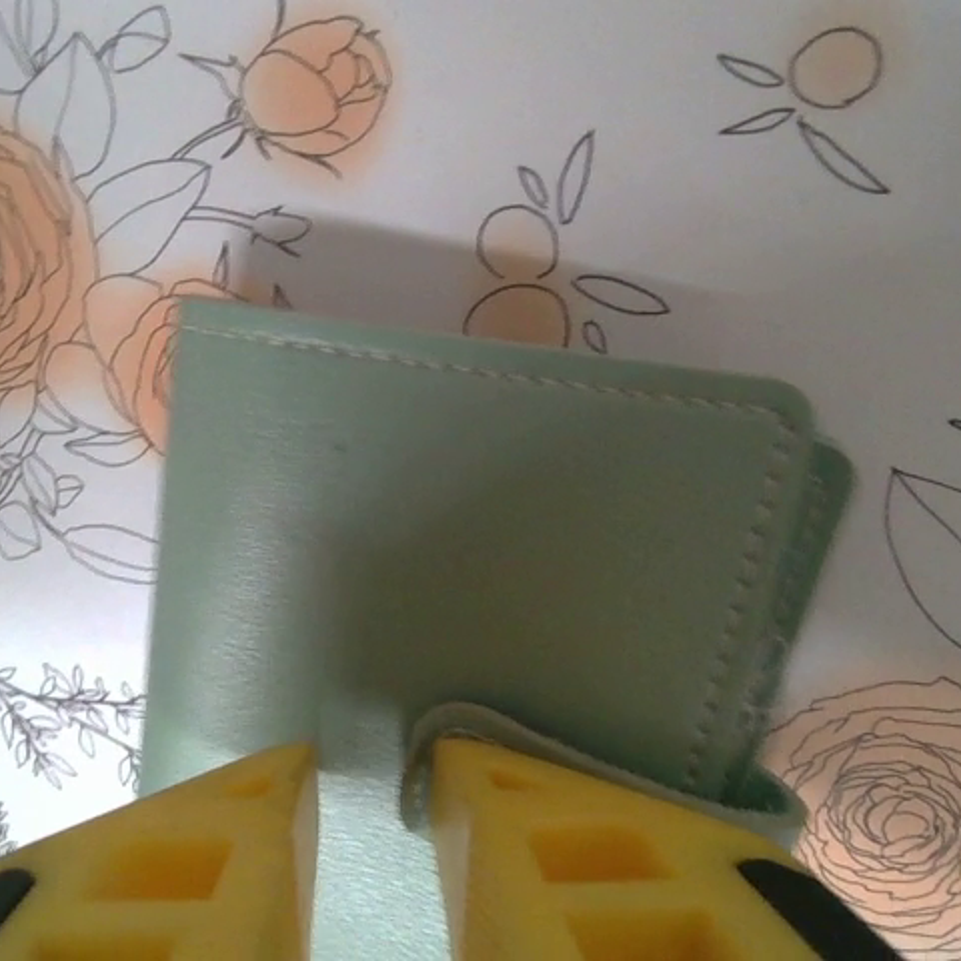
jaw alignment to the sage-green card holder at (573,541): Right: 2.2 centimeters, then up: 2.8 centimeters
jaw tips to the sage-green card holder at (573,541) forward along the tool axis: 0.8 centimeters
